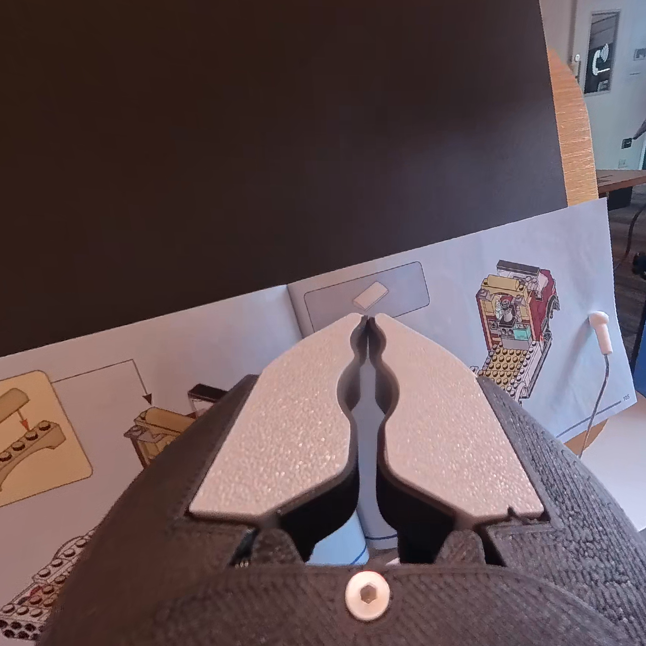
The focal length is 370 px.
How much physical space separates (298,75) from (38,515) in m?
0.18

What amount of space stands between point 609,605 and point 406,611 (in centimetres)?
2.9

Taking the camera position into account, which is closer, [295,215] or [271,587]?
[271,587]

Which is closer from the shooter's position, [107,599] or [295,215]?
[107,599]

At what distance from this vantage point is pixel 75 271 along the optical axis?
0.449ft

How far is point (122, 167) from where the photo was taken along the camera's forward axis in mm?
139

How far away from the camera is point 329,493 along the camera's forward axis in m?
0.07

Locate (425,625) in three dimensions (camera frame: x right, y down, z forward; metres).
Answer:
(0.013, 0.039, 0.043)

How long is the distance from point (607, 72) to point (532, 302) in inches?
243.51

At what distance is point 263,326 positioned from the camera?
0.14m

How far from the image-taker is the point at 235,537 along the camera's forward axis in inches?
2.39

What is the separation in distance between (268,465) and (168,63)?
0.14 metres

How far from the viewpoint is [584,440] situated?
203 millimetres

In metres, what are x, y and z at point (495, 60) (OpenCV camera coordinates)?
(0.084, -0.124, 0.174)

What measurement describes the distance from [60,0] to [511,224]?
0.19 m

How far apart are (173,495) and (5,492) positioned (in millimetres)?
100

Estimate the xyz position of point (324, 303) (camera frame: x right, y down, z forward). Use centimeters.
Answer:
(0.2, -0.7, 15.0)

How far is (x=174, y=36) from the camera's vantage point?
142 mm

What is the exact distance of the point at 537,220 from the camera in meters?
0.18

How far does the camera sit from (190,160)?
143mm
